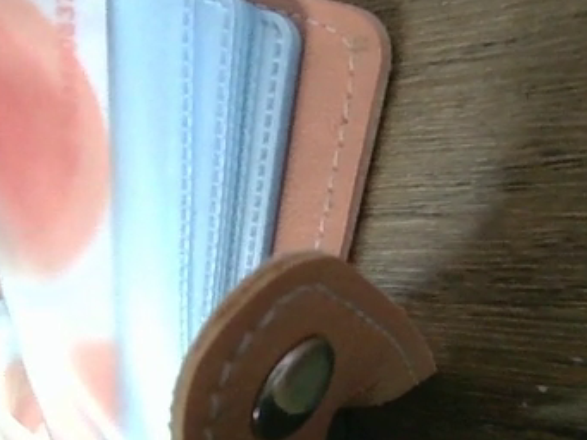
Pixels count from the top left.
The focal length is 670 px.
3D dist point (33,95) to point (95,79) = 12 millimeters
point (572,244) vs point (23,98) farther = Point (23,98)
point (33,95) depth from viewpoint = 97 millimeters
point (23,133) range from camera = 99 millimeters
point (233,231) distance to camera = 89 millimeters
